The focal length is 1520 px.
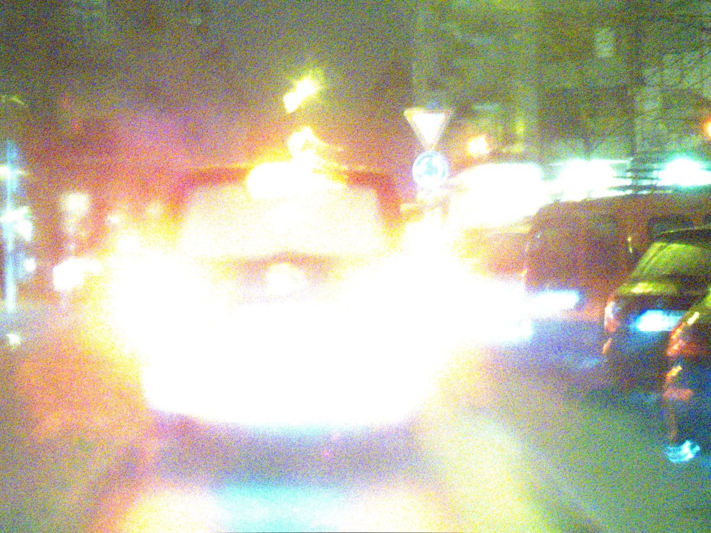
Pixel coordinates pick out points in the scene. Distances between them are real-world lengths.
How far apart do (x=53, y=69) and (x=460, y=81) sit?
3634 centimetres

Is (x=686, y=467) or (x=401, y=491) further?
(x=401, y=491)

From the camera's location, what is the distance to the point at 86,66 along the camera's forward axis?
5978 cm

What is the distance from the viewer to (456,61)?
26.4 m

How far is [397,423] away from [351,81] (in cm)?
1674

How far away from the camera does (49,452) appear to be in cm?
1052

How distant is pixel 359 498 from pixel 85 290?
22.3 metres

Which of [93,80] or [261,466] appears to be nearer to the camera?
[261,466]

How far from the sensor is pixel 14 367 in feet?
55.3

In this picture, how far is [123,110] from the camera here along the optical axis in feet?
200

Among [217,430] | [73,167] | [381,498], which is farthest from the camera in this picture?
[73,167]

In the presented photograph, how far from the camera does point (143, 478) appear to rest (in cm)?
958

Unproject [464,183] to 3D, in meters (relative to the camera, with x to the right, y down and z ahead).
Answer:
(1.90, -1.43, 26.56)

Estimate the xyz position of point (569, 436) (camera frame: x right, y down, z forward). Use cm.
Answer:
(156, 124, 1113)

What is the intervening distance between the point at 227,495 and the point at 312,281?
150 cm

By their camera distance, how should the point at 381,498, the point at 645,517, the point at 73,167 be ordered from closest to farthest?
the point at 645,517
the point at 381,498
the point at 73,167

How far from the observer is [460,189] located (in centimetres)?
2661

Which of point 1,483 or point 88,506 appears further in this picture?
point 1,483

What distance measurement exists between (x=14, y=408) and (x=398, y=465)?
4.67m

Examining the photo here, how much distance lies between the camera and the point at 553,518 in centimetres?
826

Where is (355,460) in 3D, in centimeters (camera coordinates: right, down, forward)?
(0, 126, 999)

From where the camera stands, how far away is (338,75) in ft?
87.3

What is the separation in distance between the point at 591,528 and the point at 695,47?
45775mm
